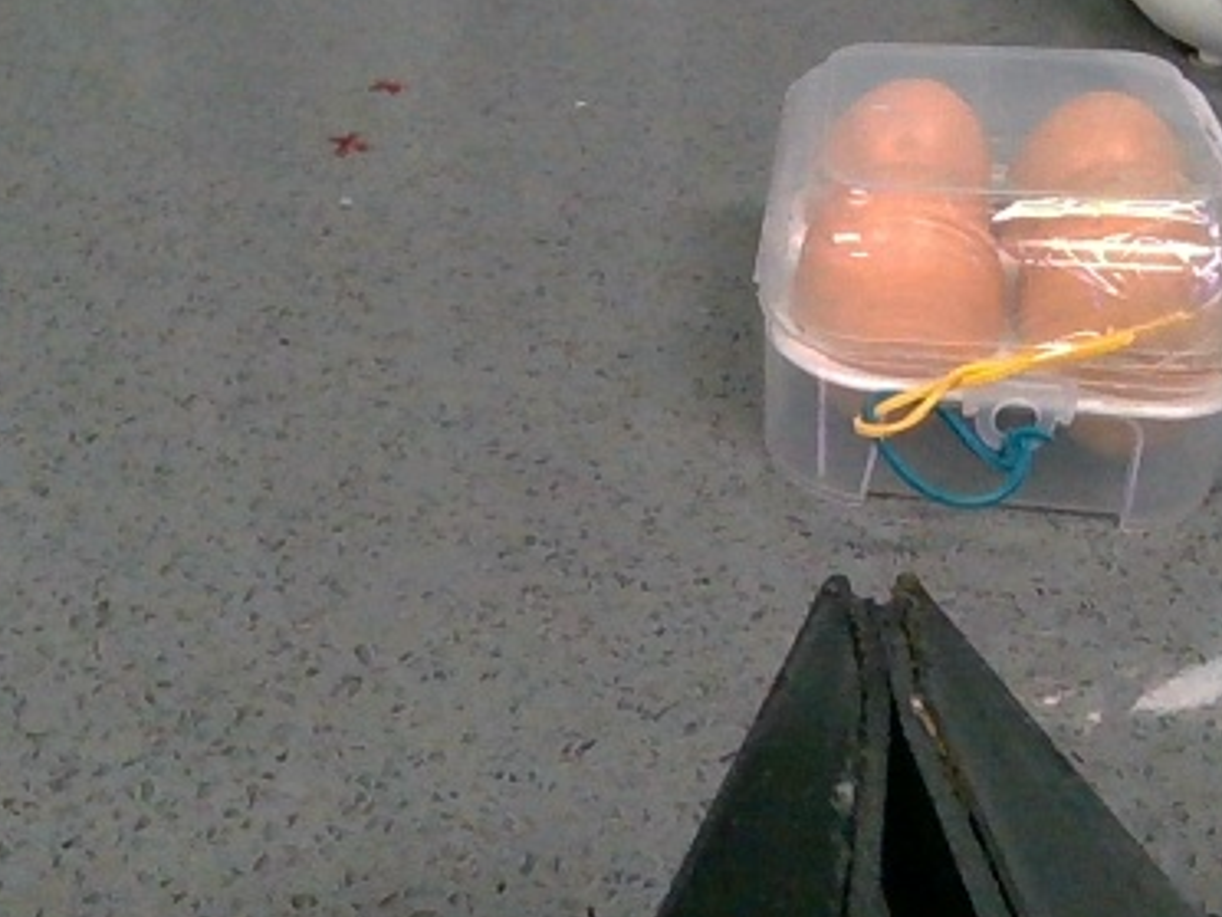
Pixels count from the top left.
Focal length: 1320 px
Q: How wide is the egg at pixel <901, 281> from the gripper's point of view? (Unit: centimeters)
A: Roughly 4.0 centimeters.
